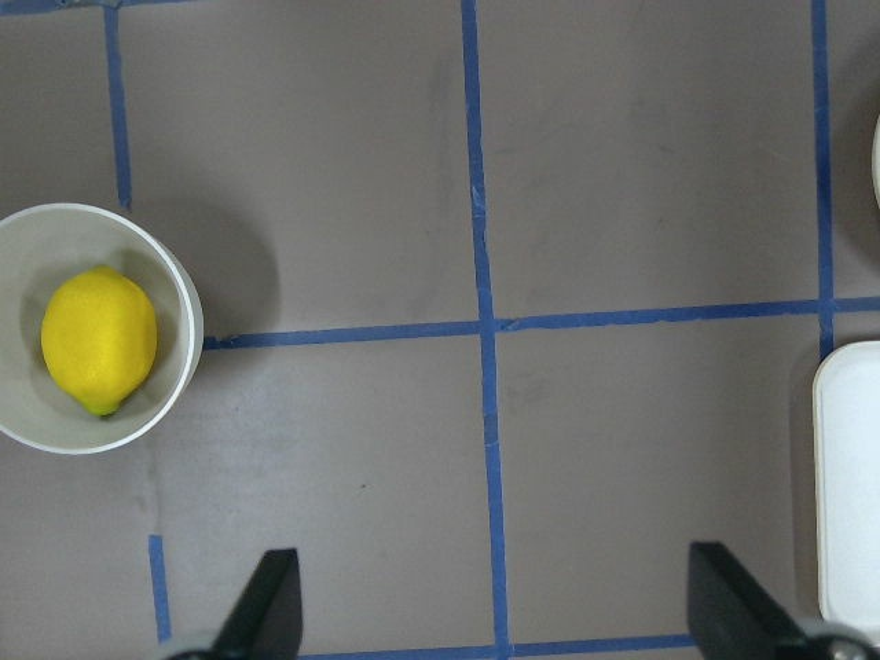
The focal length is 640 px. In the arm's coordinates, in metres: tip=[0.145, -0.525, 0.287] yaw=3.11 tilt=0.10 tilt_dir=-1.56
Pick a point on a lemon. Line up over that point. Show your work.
Lemon: pixel (99, 322)
Spot straight below the gripper: (463, 405)
Offset right in the picture ~ -0.227 m
Offset up in the picture ~ 0.065 m
Picture right, in the arm's axes = (cos(yaw), sin(yaw)) = (cos(3.11), sin(3.11)) = (-1.000, 0.032)
Picture up, in the arm's axes = (-sin(yaw), cos(yaw)) = (-0.032, -1.000)
Move = offset right * picture right + offset up * picture up = -0.227 * (-1.000, 0.032) + 0.065 * (-0.032, -1.000) = (0.225, -0.072) m
Target = tip + move = (0.145, -0.525) + (0.225, -0.072) = (0.370, -0.597) m
Distance to move = sqrt(0.225**2 + (-0.072)**2) = 0.236 m
Lined up before moving (within 0.02 m)? 0.236 >= 0.02, so no
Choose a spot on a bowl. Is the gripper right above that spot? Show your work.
Bowl: pixel (50, 241)
Spot straight below the gripper: (463, 405)
Offset right in the picture ~ -0.263 m
Offset up in the picture ~ 0.118 m
Picture right, in the arm's axes = (cos(yaw), sin(yaw)) = (cos(3.11), sin(3.11)) = (-1.000, 0.032)
Picture up, in the arm's axes = (-sin(yaw), cos(yaw)) = (-0.032, -1.000)
Move = offset right * picture right + offset up * picture up = -0.263 * (-1.000, 0.032) + 0.118 * (-0.032, -1.000) = (0.259, -0.126) m
Target = tip + move = (0.145, -0.525) + (0.259, -0.126) = (0.404, -0.651) m
Distance to move = sqrt(0.259**2 + (-0.126)**2) = 0.288 m
Lined up (within 0.02 m)? 0.288 >= 0.02, so no
